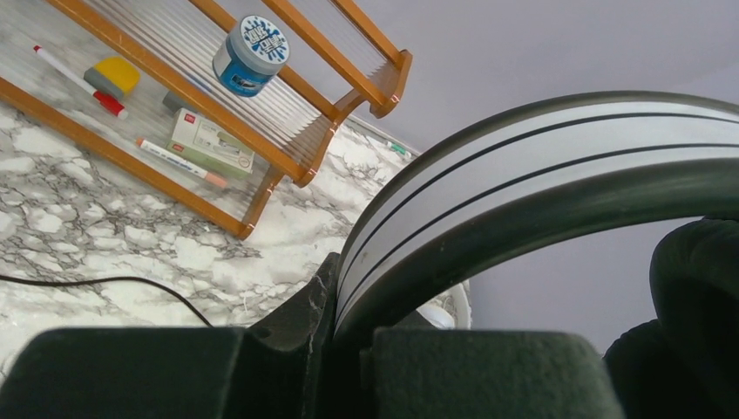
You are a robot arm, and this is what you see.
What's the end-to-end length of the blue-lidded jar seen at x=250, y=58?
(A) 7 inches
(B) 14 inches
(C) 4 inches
C

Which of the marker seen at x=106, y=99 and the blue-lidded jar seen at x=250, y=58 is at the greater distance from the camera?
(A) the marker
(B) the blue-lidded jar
A

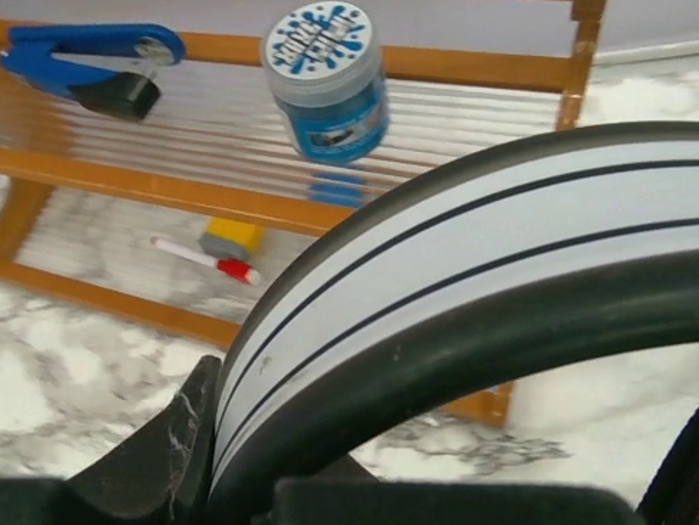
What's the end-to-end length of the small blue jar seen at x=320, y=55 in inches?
4 inches

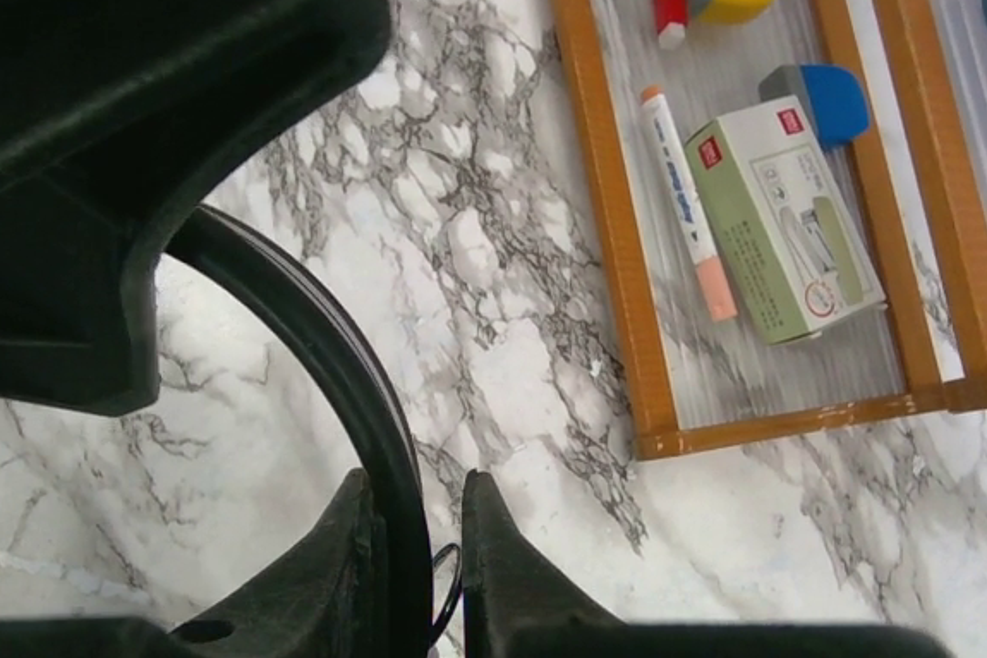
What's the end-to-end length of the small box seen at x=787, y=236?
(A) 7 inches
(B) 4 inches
B

